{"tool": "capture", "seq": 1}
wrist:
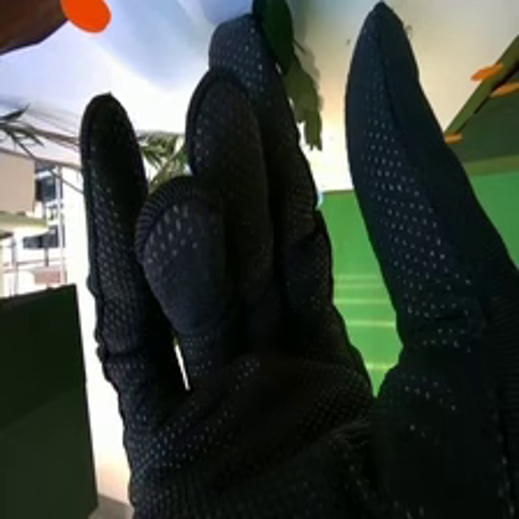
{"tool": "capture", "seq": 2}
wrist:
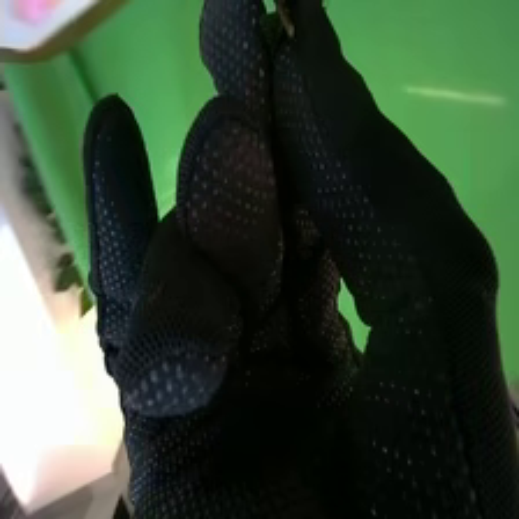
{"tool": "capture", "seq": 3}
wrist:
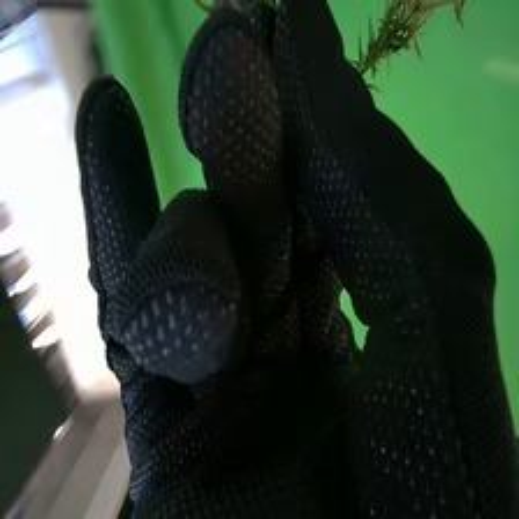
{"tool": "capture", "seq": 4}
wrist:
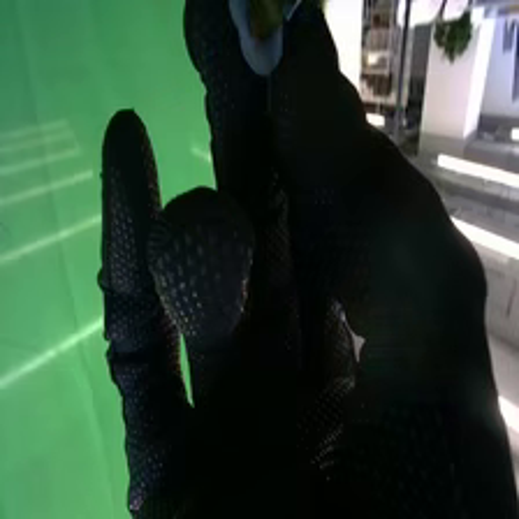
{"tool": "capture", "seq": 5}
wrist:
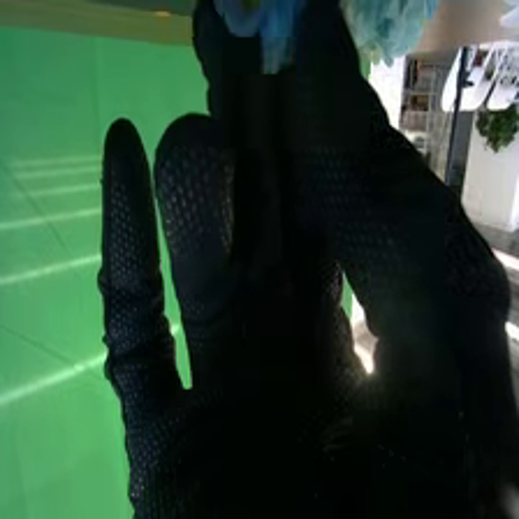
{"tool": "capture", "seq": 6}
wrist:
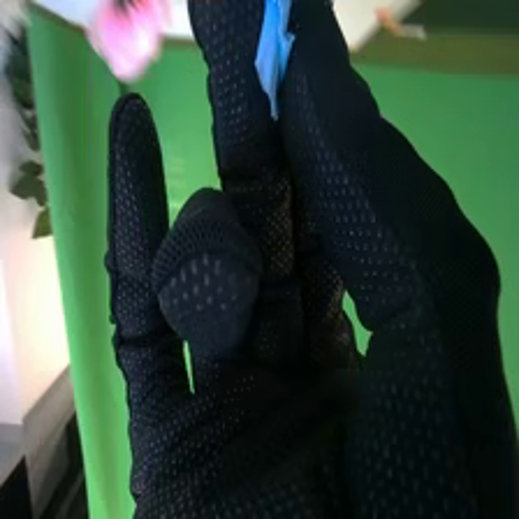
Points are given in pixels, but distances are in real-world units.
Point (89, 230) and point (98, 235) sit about 2.7 cm from each other.
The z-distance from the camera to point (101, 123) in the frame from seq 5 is 50.2 cm.
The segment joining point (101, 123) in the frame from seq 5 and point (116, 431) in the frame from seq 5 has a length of 38.0 cm.
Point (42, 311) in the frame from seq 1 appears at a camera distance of 57.7 cm.
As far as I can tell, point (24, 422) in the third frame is 52.1 cm from the camera.
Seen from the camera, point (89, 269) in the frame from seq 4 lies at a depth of 57.2 cm.
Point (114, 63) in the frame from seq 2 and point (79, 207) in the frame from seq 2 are 30.8 cm apart.
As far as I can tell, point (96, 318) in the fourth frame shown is 59.2 cm from the camera.
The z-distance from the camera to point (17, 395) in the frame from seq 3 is 51.8 cm.
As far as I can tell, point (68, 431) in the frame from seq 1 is 59.8 cm from the camera.
